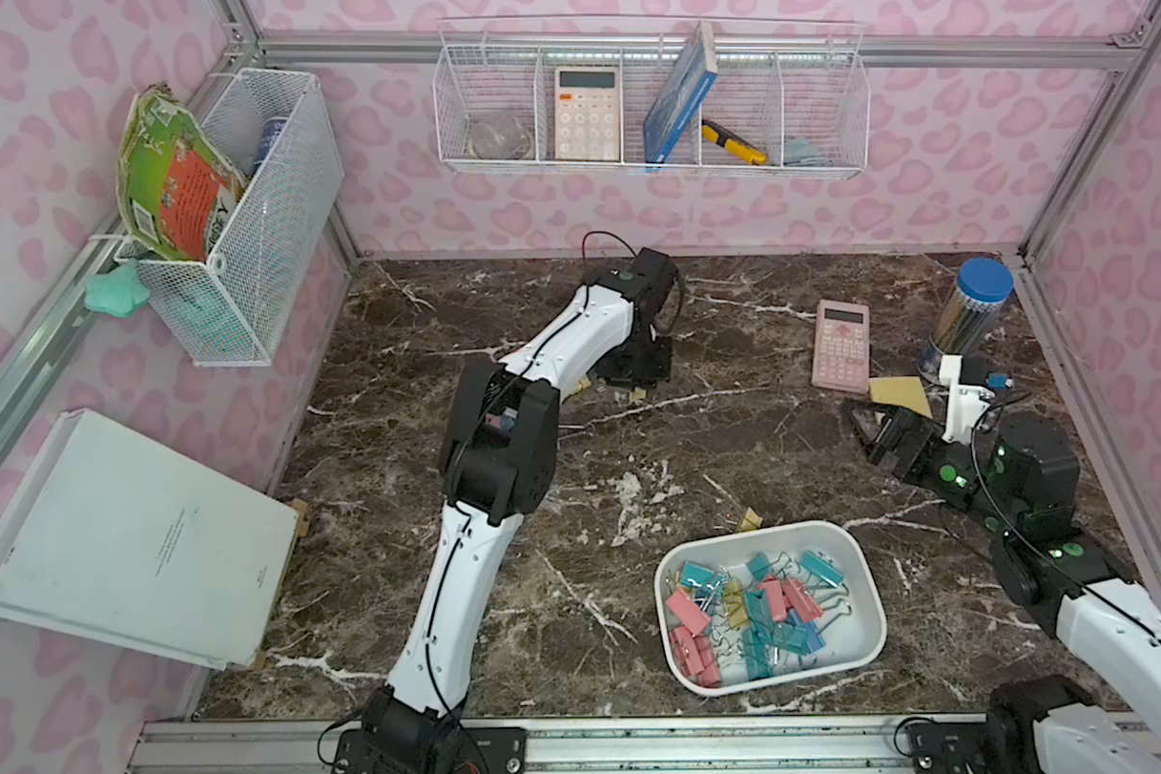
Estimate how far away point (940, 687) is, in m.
0.80
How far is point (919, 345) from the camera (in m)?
1.10
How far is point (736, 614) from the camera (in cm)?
83.2
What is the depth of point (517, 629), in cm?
84.4
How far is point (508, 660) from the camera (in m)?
0.82
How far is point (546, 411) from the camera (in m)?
0.62
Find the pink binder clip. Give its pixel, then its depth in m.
(694, 647), 0.804 m
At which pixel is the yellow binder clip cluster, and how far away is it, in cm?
(735, 604), 84.5 cm
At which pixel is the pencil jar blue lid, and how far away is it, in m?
(978, 279), 0.923 m
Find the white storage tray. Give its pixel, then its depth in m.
(834, 539), 0.852 m
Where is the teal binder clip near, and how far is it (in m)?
(697, 578), 0.851 m
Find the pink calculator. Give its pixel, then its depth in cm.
(839, 326), 111.2 cm
